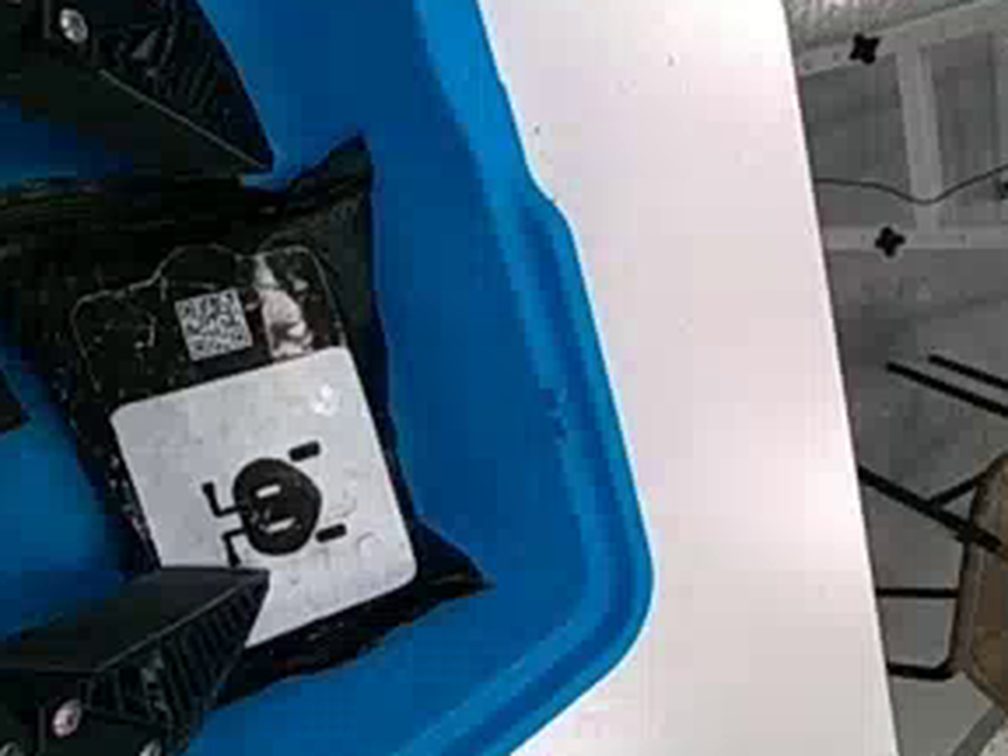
Operator: Without touching the camera, which way should the white printed label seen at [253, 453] be moved sideways so that it's centred horizontally in the frame?
Robot: right
Operator: For the white printed label to end up at the labelled black packet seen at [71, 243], does it shift right or left?
Robot: left
Operator: The white printed label doesn't move. Which direction in the frame, up or down, does the labelled black packet have to travel to reach it?
Robot: down
Operator: Estimate the width of the white printed label: is it above 0.1 m?
Robot: No
